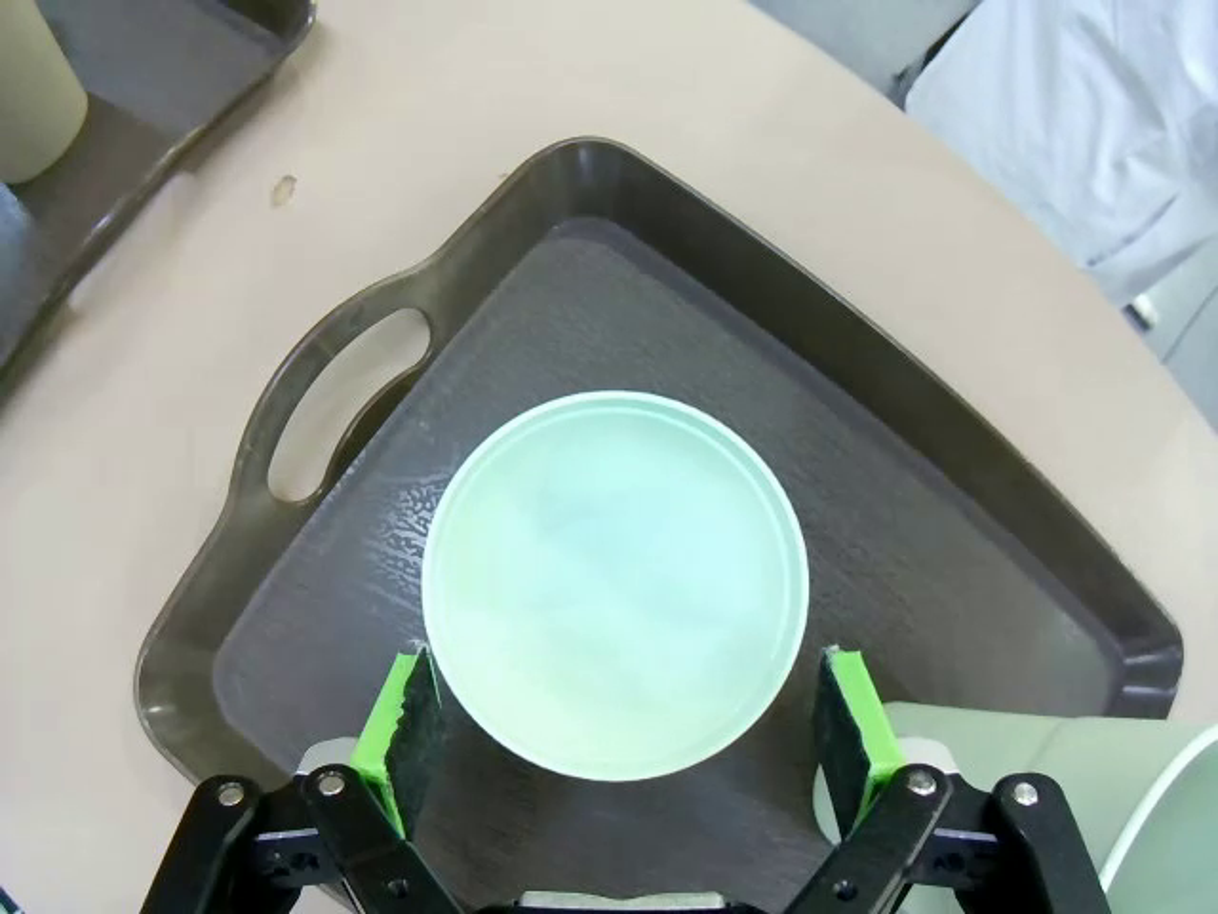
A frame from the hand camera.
Estimate the camera's range to the mint bowl. (Unit: cm) -> 21.7 centimetres
the mint bowl, width
(Unit: cm) -> 11.2 centimetres
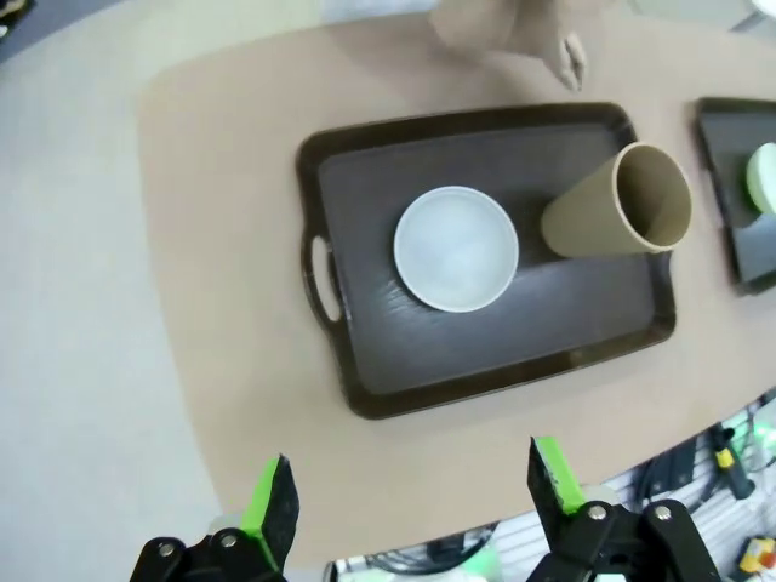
Estimate the camera's range to the white bowl. (Unit: cm) -> 42.9 centimetres
the white bowl, width
(Unit: cm) -> 12.5 centimetres
